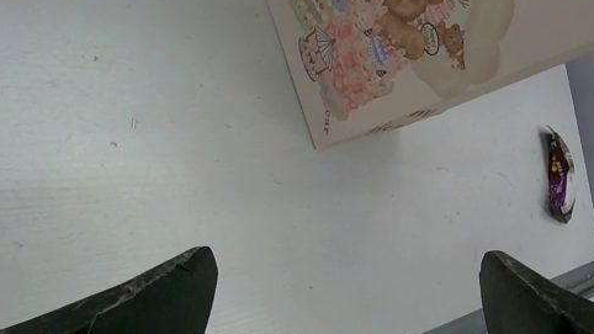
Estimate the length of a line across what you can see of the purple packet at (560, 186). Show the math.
True span ≈ 11.5 cm
Edges: (559, 135), (562, 222)
Apparent span = sqrt((562 - 559)^2 + (222 - 135)^2) = 87 px
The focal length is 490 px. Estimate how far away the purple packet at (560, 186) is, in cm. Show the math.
Distance = focal length * true span / apparent span = 490 * 11.5 / 87 = 64.8 cm
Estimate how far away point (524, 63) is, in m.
0.267
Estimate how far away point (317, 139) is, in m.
0.404
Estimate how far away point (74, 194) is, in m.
0.288
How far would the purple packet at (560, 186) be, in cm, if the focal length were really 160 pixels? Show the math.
Distance = focal length * true span / apparent span = 160 * 11.5 / 87 = 21.1 cm
